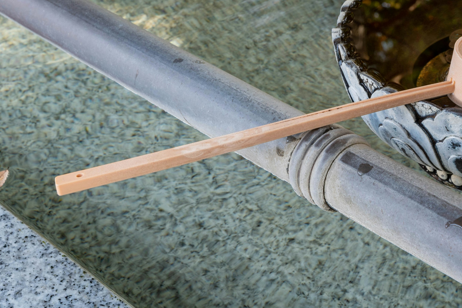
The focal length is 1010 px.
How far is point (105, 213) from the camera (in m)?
1.031
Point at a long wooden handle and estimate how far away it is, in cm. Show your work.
Position in the image: (238, 140)
Edge pixels: (56, 186), (452, 83)
Apparent span = sqrt((452 - 56)^2 + (186 - 83)^2) = 409 px
True span ≈ 28.6 cm
Distance = focal length * true span / apparent span = 1010 * 28.6 / 409 = 70.6 cm
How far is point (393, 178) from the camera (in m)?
0.734
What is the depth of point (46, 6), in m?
0.953
